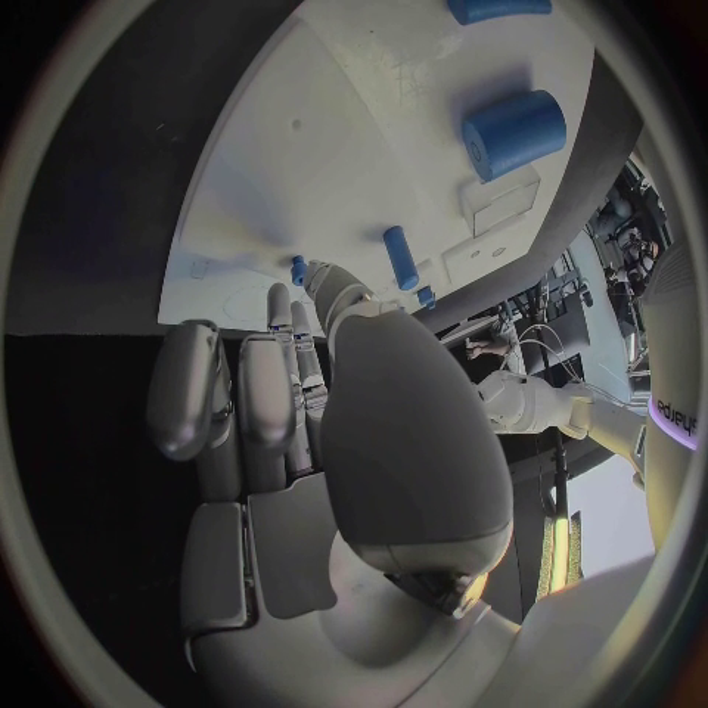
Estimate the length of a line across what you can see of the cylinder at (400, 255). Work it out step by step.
Actual size ~ 4.1 cm
Opposite edges: (391, 228), (411, 288)
Apparent size = sqrt((411 - 391)**2 + (288 - 228)**2) = 63 px
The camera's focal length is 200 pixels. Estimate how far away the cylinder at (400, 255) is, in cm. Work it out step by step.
Distance = focal length * actual size / apparent size = 200 * 4.1 / 63 = 13.0 cm
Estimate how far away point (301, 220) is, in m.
0.114
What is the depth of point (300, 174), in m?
0.086
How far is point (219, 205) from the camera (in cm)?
8.2
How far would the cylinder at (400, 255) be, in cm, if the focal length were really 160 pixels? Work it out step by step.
Distance = focal length * actual size / apparent size = 160 * 4.1 / 63 = 10.4 cm
